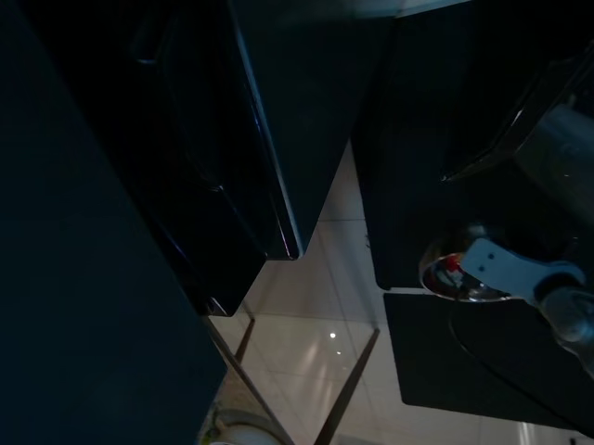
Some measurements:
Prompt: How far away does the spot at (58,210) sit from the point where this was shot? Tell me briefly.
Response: Close to 0.063 m.

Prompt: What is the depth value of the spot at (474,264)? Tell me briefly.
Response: It's roughly 0.399 m from the lens.

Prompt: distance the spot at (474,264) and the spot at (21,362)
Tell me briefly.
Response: Estimated: 0.407 m.

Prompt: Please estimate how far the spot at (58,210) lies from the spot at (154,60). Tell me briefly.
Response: approx 0.031 m

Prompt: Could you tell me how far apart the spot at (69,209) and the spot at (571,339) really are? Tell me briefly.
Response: Around 0.394 m, point to point.

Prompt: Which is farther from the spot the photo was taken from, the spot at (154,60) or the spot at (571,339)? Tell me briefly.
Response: Looks like the spot at (571,339).

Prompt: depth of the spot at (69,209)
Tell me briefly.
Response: Looks like 0.065 m.

